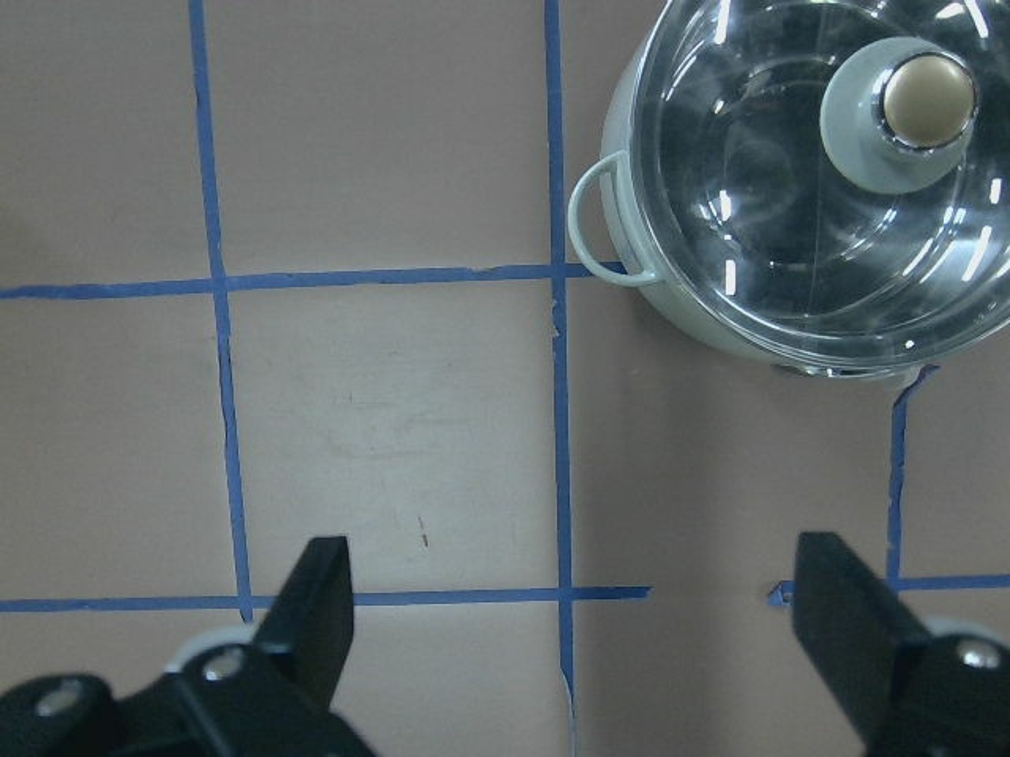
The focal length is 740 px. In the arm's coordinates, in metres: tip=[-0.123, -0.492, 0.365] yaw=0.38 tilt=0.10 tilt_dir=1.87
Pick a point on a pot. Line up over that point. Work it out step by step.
Pot: at (624, 237)
Going straight down, the gripper lands at: (542, 374)
Error right in the picture ≈ 0.045 m
Error up in the picture ≈ 0.089 m
Picture right, in the arm's axes = (cos(yaw), sin(yaw)) = (cos(0.38), sin(0.38)) = (0.929, 0.371)
Picture up, in the arm's axes = (-sin(yaw), cos(yaw)) = (-0.371, 0.929)
Move = error right × picture right + error up × picture up = 0.045 × (0.929, 0.371) + 0.089 × (-0.371, 0.929) = (0.009, 0.099) m
Goal = tip + move = (-0.123, -0.492) + (0.009, 0.099) = (-0.114, -0.393) m
Distance to move = √(0.009² + 0.099²) = 0.099 m
Lined up already (within 0.02 m)? 0.099 ≥ 0.02, so no
